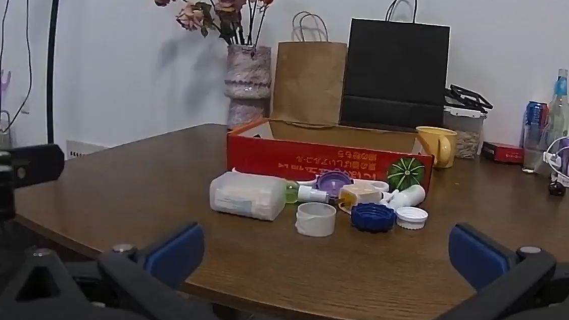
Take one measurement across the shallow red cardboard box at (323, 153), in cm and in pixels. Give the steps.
Actual size: about 32.8 cm
Edge pixels: (227, 144), (432, 164)
Apparent size = sqrt((432 - 227)^2 + (164 - 144)^2) = 206 px
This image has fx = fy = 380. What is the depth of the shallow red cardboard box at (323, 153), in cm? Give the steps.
Depth = focal length * actual size / apparent size = 380 * 32.8 / 206 = 60.5 cm
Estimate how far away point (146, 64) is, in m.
1.212
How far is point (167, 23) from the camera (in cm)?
116.9
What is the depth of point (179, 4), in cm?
114.9
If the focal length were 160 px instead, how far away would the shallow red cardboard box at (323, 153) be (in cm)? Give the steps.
Depth = focal length * actual size / apparent size = 160 * 32.8 / 206 = 25.5 cm
